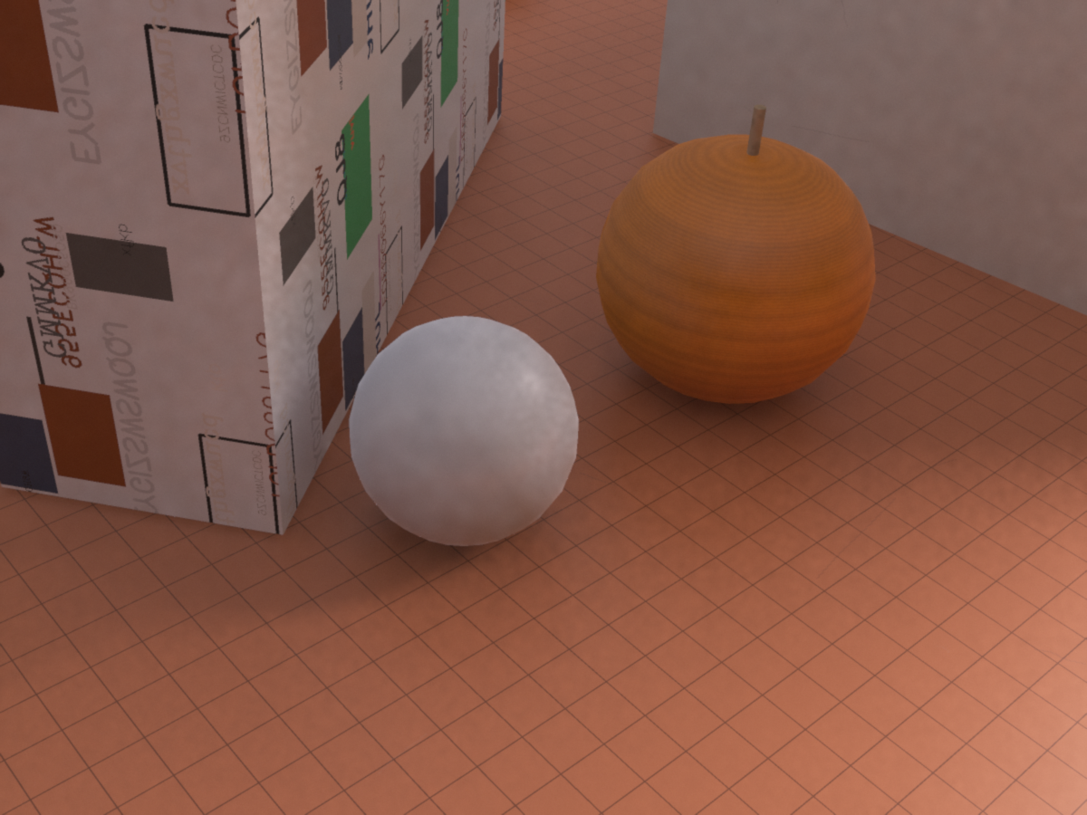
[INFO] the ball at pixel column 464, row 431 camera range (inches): 8.8
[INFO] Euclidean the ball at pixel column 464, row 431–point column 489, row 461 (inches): 0.3
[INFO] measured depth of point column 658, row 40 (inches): 18.4
